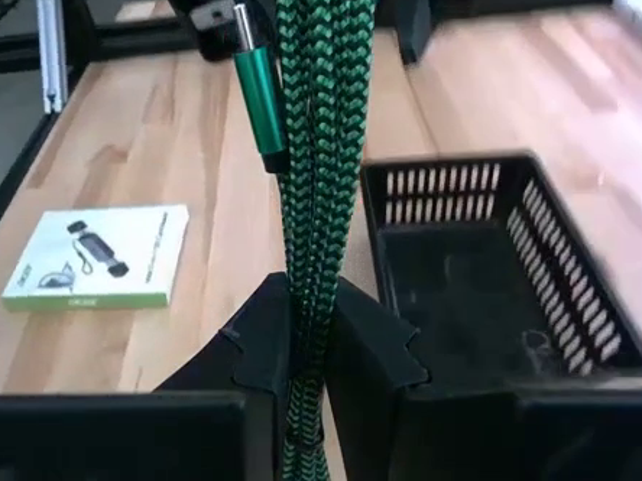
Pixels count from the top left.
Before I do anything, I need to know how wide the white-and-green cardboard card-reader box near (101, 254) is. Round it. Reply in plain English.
12 cm

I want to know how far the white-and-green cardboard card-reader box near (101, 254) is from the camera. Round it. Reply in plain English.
Looks like 33 cm.

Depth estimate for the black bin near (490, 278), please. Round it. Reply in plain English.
Looks like 30 cm.

